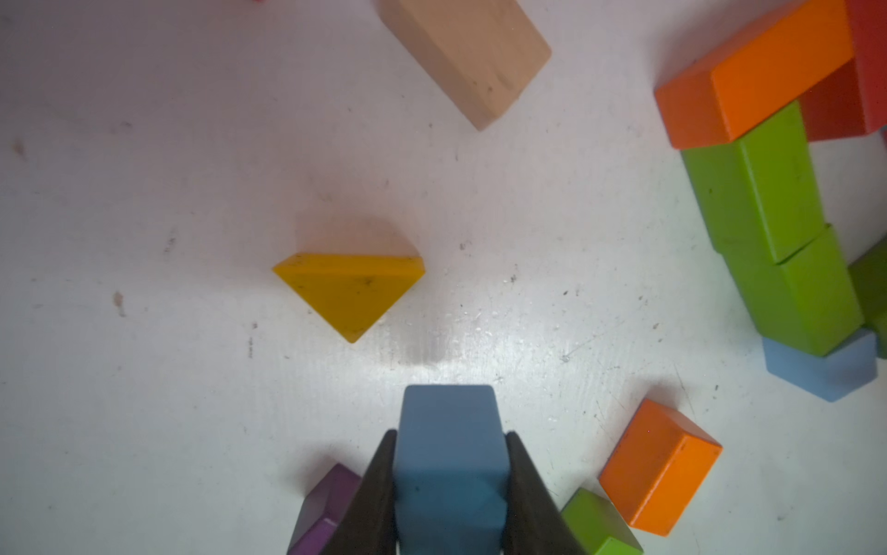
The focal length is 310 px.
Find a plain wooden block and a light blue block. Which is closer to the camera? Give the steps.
Plain wooden block: pixel (476, 43), depth ≈ 10.6 cm
Light blue block: pixel (451, 453), depth ≈ 7.9 cm
Comparison: 7.9 < 10.6
Closer: light blue block
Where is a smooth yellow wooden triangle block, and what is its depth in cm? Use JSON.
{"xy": [349, 287], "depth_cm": 11.9}
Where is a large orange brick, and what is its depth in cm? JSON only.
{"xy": [663, 457], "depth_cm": 16.5}
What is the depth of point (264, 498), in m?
0.166
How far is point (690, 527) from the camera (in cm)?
21.4
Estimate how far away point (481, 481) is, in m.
0.076
